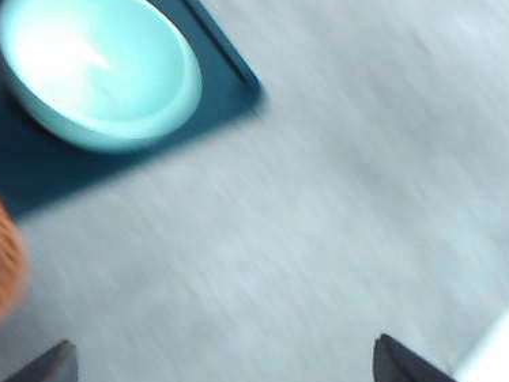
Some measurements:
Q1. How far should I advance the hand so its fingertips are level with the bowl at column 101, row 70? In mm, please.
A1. 353

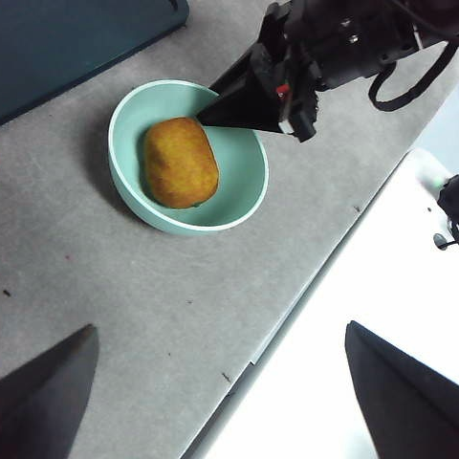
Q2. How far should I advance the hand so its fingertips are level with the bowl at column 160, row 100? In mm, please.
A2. 241

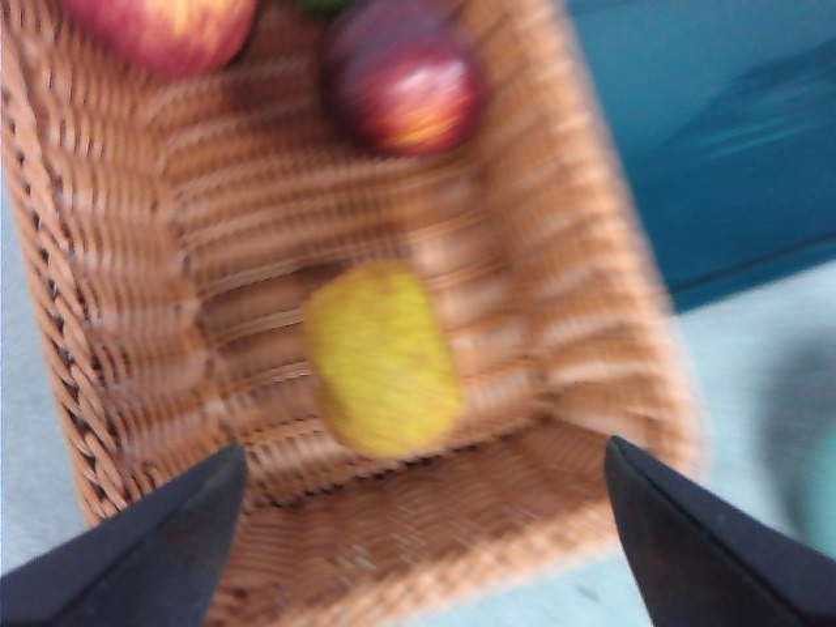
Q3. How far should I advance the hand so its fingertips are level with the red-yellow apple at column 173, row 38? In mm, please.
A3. 126

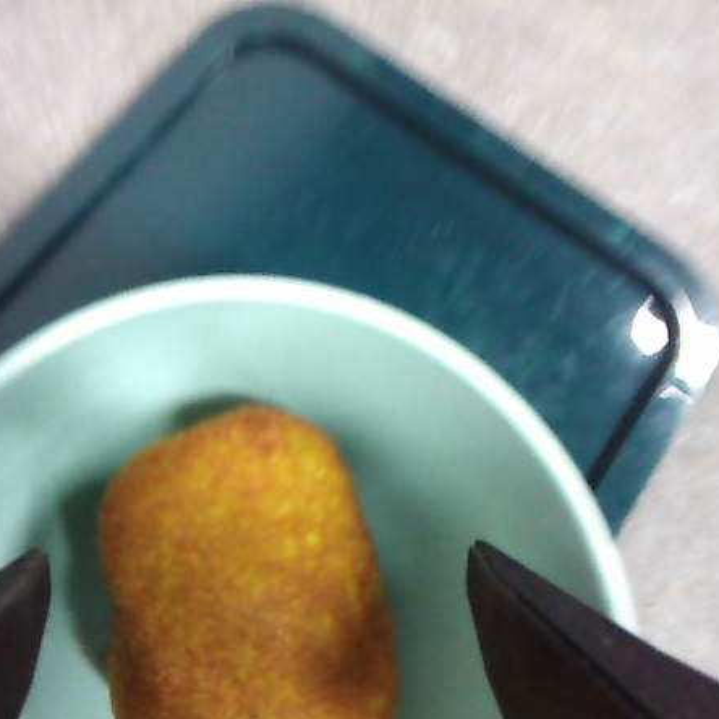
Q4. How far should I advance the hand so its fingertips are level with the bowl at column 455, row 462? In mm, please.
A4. 28

